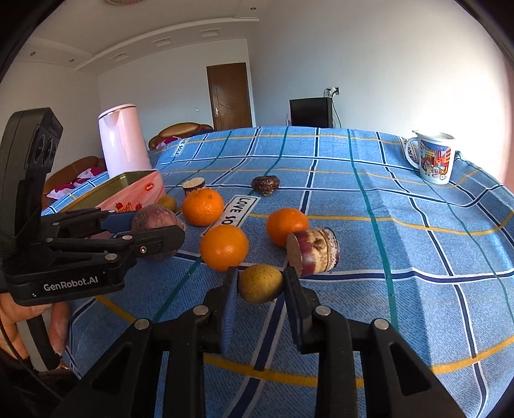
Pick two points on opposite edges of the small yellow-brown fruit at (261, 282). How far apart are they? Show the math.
Actual size ≈ 2.1 cm
Endpoints: (261, 264), (261, 304)
Size in the image = 304 - 264 = 40 px
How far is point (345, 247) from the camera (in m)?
0.161
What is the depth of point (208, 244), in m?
0.144
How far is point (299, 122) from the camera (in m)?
1.920
